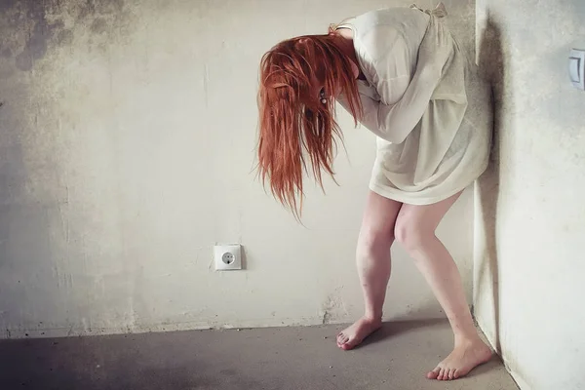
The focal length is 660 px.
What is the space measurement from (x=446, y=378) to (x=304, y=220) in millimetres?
630

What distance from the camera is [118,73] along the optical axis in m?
1.96

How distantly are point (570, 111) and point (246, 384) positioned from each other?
1.05 m

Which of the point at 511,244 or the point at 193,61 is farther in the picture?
the point at 193,61

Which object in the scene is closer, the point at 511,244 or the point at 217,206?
the point at 511,244

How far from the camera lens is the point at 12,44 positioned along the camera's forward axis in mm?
1944

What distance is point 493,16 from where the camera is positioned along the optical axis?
5.68 ft

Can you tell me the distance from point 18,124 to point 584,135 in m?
1.58

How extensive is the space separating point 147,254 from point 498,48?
1198 millimetres

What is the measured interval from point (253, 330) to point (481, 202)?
806 mm

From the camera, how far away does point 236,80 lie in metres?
1.96

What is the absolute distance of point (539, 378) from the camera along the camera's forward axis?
59.2 inches

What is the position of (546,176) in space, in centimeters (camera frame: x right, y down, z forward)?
(54, -4, 141)

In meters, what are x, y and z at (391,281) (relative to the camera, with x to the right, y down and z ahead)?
(0.31, 0.27, 2.07)

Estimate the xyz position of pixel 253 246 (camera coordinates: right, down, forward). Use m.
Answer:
(-0.12, 0.16, 2.06)

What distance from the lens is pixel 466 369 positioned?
1.73 meters

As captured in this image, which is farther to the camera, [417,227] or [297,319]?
[297,319]

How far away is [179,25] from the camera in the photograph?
76.4 inches

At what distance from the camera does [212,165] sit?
2.02 m

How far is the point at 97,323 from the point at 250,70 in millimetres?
935

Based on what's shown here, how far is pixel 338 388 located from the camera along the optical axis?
171 centimetres
